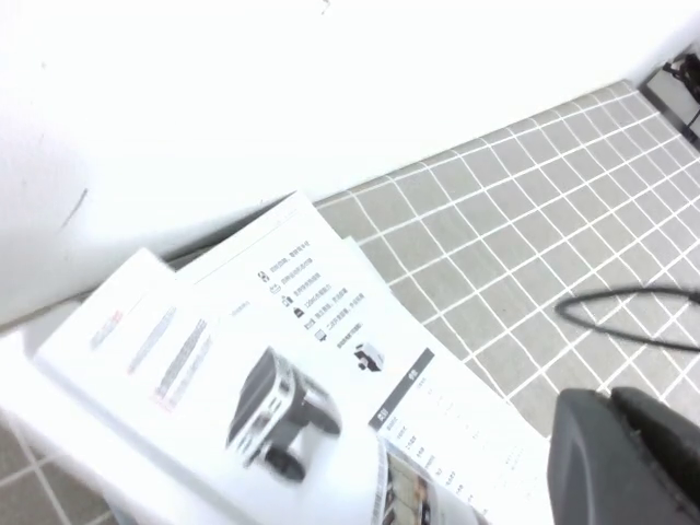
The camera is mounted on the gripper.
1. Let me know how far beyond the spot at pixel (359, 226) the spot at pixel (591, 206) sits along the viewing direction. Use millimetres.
174
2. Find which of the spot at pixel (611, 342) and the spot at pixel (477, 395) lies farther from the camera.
spot at pixel (611, 342)
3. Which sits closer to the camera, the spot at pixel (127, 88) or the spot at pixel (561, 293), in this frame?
spot at pixel (127, 88)
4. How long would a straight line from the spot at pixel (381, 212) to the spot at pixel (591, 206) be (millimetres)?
287
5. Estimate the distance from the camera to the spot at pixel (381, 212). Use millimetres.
595
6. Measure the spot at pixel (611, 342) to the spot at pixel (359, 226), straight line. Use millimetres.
262
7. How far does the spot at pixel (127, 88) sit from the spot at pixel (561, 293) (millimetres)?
477
